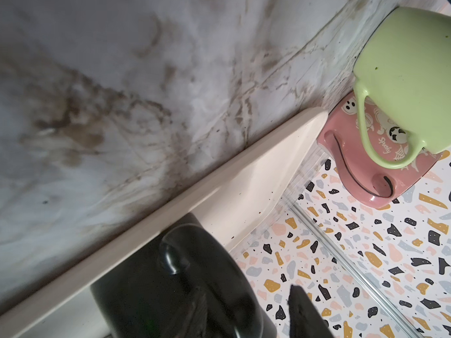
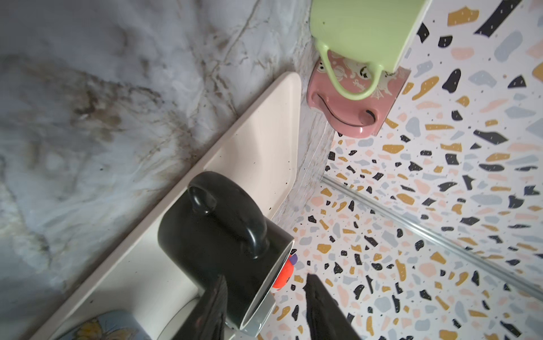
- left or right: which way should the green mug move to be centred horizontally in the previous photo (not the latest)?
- Left.
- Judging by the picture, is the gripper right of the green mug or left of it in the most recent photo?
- Left.
